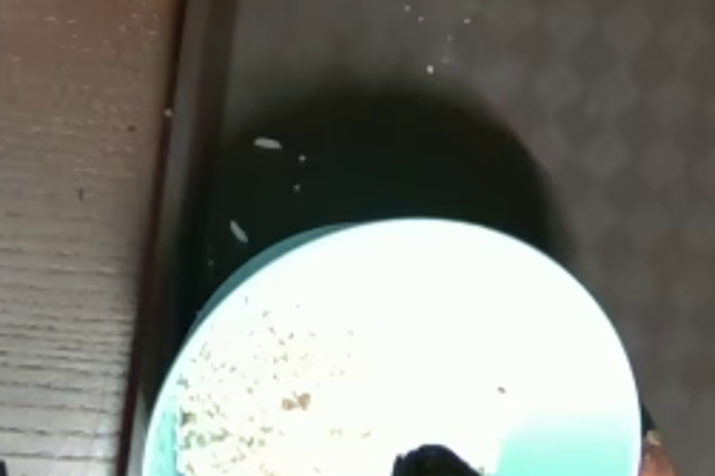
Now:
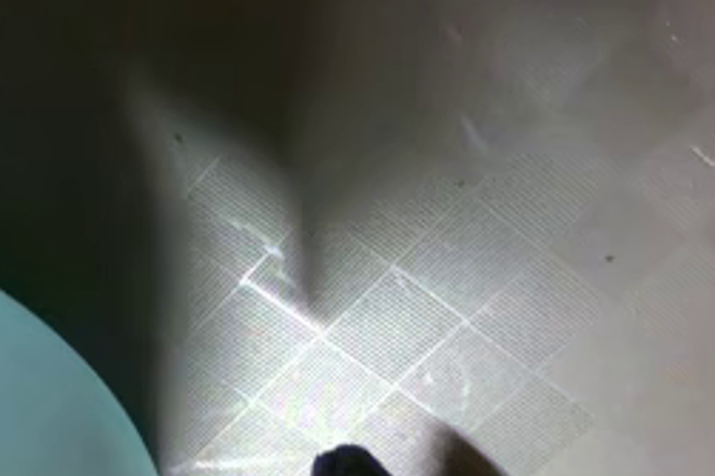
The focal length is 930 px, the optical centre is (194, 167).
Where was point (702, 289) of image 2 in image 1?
out of view
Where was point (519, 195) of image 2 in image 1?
[682, 292]
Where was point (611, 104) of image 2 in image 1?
out of view
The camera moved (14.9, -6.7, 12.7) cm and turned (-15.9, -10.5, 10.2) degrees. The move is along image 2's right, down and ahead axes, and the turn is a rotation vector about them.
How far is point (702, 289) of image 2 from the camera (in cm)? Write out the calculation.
In image 1: out of view, so can't triangulate
Estimated depth ≈ 11.3 cm
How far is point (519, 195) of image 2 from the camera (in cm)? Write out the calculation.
In image 1: (682, 292)
Lens distortion: small
Corrected for the turn = (682, 292) rotated by (15.9, 10.5, -10.2) degrees = (928, -86)
Shift in x = 928 - 519 = 409 px
Pixels from centre = 928 - 194 = 734 px
Depth = (focal length · move right - pixels from centre · move ahead) / shift = (930 · 14.9 - 734 · 12.7) / 409 = (13857 - 9321.8) / 409 = 4535.2 / 409 = 11.1 cm
